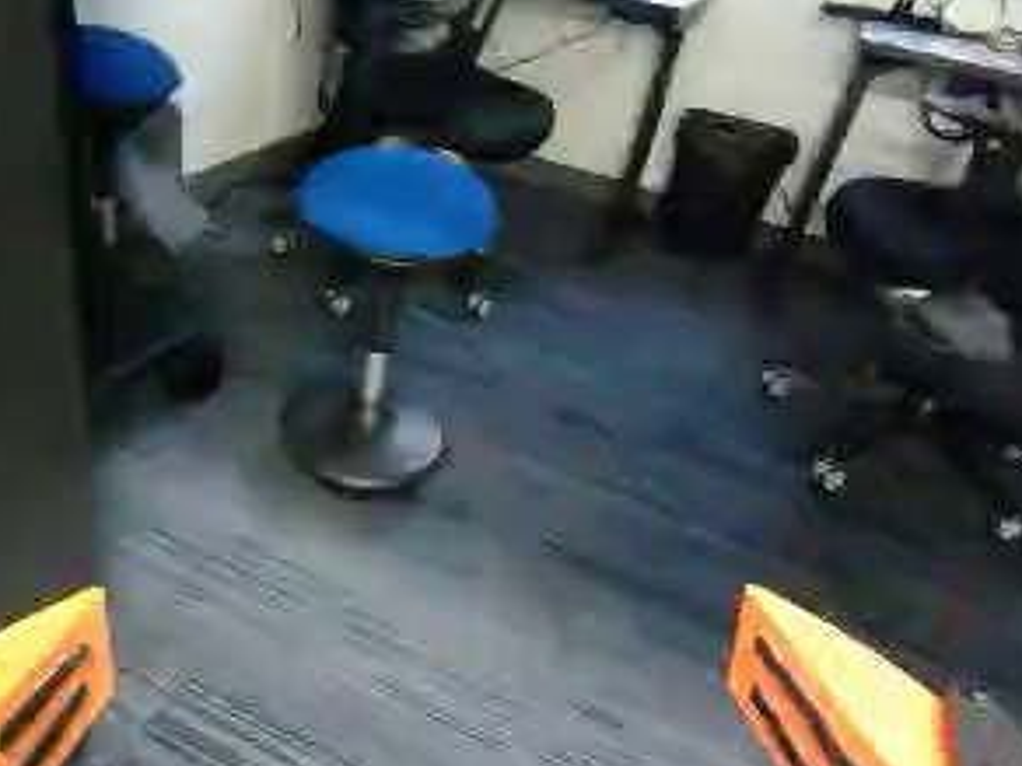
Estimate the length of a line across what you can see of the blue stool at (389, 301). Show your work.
True span ≈ 59.6 cm
Endpoints: (375, 493), (402, 147)
Span in the image = √((402 - 375)² + (493 - 147)²) = 347 px
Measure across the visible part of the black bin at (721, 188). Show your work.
True span ≈ 31.3 cm
Endpoints: (672, 175), (767, 200)
Span in the image = √((767 - 672)² + (200 - 175)²) = 98 px
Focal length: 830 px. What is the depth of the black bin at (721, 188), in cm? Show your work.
Depth = focal length · true span / span in the image = 830 · 31.3 / 98 = 265.1 cm
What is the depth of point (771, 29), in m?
2.60
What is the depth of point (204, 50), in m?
2.35
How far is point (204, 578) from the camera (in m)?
1.35
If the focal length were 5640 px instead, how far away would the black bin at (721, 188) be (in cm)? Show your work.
Depth = focal length · true span / span in the image = 5640 · 31.3 / 98 = 1801.3 cm
